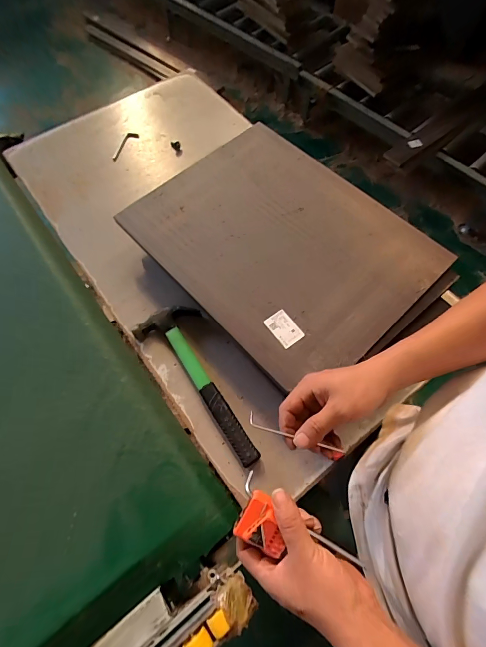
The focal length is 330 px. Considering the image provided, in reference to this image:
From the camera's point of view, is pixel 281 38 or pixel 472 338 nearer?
pixel 472 338

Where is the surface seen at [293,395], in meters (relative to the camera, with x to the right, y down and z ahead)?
(0.061, 0.087, 0.403)

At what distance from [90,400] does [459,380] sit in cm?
54.5

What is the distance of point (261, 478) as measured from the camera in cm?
53.1

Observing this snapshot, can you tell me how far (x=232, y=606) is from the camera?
403mm

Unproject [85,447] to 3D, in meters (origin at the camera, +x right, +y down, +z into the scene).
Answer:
(-0.250, 0.198, 0.528)

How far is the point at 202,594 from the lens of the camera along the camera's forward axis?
44.8 cm

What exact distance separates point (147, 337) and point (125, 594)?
385 millimetres

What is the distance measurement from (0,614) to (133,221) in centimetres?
61.0

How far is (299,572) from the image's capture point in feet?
1.056

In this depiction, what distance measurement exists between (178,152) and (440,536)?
2.927ft

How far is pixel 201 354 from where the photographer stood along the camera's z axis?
0.618 m

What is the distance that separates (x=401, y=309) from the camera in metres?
0.560

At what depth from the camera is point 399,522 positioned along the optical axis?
35.0cm

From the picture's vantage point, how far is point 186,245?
0.607 metres

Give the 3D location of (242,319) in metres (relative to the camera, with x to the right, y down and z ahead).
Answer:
(-0.001, -0.006, 0.552)

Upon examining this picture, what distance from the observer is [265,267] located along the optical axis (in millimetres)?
591

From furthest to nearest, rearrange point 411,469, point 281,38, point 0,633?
point 281,38 → point 0,633 → point 411,469

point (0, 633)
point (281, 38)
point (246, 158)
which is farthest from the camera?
point (281, 38)

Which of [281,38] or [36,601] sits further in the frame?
[281,38]

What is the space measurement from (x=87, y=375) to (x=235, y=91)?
93.21 inches

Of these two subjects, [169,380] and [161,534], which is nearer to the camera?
[161,534]

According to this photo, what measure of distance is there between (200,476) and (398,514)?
0.280m
